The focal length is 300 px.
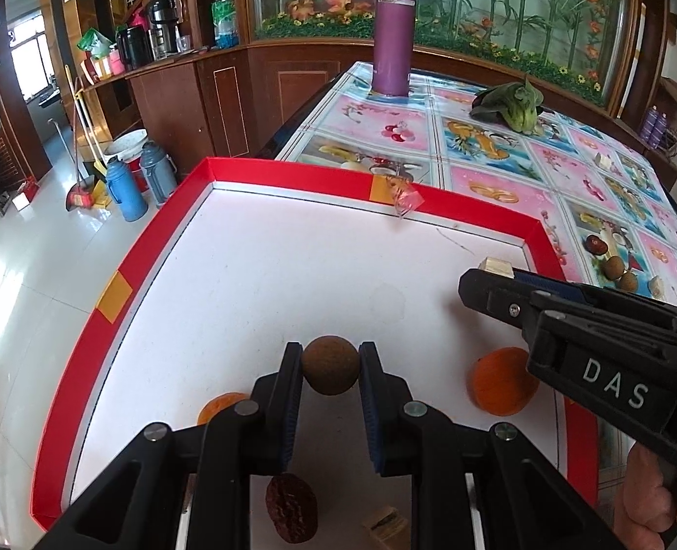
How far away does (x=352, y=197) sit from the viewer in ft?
0.689

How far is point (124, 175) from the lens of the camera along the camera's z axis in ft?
3.776

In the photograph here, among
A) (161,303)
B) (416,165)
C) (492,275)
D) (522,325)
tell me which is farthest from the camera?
(416,165)

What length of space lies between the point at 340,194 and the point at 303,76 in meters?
1.226

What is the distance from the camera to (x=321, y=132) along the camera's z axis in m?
0.295

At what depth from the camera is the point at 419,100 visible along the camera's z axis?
410 millimetres

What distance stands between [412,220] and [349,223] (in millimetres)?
48

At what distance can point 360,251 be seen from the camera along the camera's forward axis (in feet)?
0.619

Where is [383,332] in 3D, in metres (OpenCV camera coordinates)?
(0.024, 0.030, 0.154)

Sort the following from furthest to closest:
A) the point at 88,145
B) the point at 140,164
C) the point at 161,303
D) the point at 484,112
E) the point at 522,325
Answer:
the point at 88,145
the point at 140,164
the point at 484,112
the point at 161,303
the point at 522,325

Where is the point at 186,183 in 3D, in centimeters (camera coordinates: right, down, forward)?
(-10.4, -6.3, 18.2)

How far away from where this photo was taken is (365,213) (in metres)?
0.213

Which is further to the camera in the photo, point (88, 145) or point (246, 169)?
point (88, 145)

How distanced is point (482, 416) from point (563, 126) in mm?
606

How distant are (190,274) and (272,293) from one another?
0.054 m

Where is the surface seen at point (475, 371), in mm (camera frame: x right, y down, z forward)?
(66, 46, 128)

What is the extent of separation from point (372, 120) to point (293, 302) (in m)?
0.288

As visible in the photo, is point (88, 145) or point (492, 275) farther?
point (88, 145)

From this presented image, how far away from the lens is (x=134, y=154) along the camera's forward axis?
120.2 centimetres

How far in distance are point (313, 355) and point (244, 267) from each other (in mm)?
89

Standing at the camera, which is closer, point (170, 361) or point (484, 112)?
point (170, 361)

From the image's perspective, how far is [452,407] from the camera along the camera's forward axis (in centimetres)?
13.0

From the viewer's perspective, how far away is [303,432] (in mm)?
118
